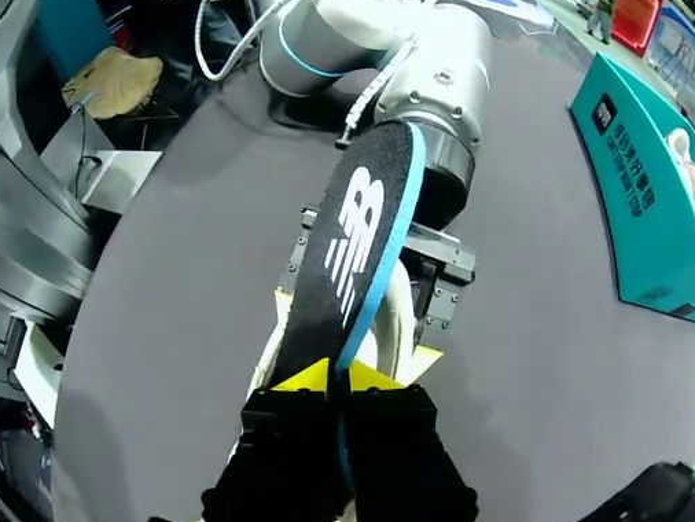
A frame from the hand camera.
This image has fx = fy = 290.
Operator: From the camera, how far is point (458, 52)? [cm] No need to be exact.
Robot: 19 cm
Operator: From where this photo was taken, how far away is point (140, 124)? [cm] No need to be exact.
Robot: 138 cm
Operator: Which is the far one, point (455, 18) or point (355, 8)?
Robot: point (455, 18)
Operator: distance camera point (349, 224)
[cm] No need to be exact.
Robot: 12 cm
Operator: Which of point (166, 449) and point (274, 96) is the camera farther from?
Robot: point (274, 96)
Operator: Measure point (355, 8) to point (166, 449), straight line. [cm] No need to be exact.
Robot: 42 cm
